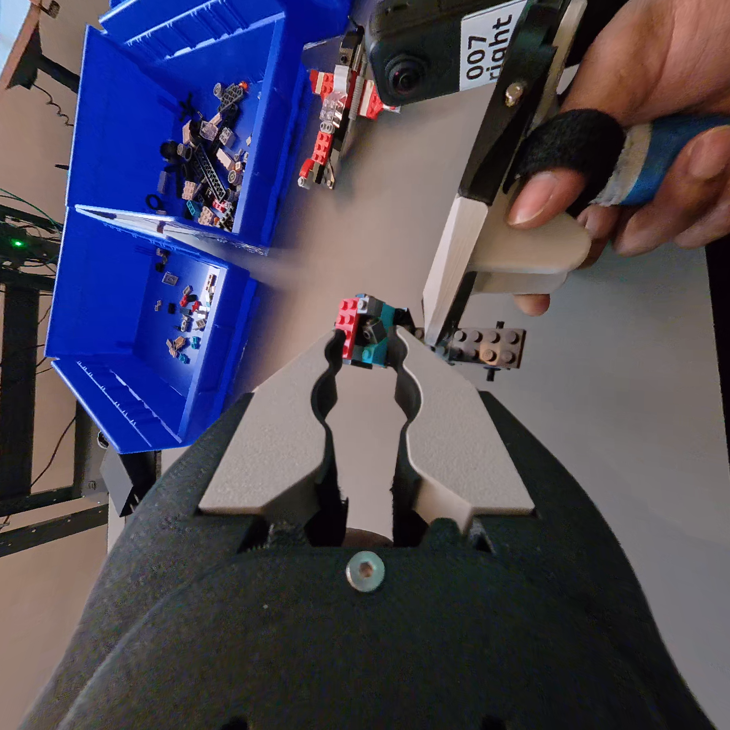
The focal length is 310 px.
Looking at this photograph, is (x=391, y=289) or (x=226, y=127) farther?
(x=226, y=127)

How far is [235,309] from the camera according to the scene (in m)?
0.325

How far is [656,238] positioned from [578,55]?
9.3cm

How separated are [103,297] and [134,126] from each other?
0.243m

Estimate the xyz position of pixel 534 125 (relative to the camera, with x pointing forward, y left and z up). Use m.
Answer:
(0.131, -0.073, 0.103)

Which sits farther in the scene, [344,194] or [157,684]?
[344,194]

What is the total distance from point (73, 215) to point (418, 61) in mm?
473

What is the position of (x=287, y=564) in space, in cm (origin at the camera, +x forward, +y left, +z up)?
(5.1, 1.3, -3.3)

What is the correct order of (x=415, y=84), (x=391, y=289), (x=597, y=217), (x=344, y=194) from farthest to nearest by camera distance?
(x=344, y=194), (x=391, y=289), (x=415, y=84), (x=597, y=217)

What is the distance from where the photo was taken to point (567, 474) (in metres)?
0.070

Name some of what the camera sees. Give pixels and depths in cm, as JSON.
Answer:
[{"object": "bins", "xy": [118, 158], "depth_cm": 42.0}, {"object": "table", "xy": [646, 464], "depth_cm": 17.7}, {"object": "lego assembly", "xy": [365, 334], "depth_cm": 15.3}]

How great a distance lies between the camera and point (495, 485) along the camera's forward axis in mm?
68

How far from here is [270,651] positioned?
42mm

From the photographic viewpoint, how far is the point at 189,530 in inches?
2.35

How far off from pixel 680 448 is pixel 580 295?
0.102 metres

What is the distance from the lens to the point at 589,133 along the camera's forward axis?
0.109m

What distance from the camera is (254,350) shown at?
357 mm

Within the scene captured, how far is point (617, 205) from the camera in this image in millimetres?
149
